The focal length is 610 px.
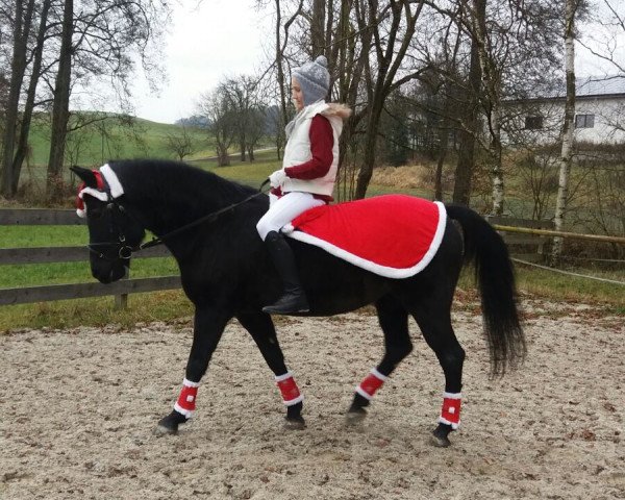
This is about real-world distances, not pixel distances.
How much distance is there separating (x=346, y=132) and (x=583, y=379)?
288 inches

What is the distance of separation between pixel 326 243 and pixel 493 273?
1.20 meters

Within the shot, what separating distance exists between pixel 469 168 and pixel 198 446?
11850 mm

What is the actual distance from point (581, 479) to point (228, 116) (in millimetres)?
45020

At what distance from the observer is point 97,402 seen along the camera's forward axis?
4746 millimetres

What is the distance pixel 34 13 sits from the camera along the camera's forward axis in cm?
2366

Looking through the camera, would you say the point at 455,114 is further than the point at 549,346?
Yes

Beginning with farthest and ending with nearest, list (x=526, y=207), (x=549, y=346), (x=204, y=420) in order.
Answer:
1. (x=526, y=207)
2. (x=549, y=346)
3. (x=204, y=420)

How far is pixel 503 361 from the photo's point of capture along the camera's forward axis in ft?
13.3

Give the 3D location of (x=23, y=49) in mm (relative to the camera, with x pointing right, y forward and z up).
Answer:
(-11202, 23578, 7771)

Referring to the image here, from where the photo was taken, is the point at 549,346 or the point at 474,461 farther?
the point at 549,346

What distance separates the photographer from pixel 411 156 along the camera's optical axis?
114 ft

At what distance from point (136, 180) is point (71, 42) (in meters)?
23.0

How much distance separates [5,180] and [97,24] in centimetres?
723

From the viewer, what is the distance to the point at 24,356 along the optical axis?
6051mm

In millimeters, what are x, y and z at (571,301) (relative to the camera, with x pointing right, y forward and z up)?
(4251, 9992, -847)

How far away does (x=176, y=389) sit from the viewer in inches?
204

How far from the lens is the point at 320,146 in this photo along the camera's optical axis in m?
3.83

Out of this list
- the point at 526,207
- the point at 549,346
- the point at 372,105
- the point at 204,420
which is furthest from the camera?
the point at 526,207

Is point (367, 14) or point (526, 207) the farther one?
point (526, 207)

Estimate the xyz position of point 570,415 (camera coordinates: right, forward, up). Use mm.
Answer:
(1991, 4699, -1275)

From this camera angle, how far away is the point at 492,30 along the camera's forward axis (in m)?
12.6

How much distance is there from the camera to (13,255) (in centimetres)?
706
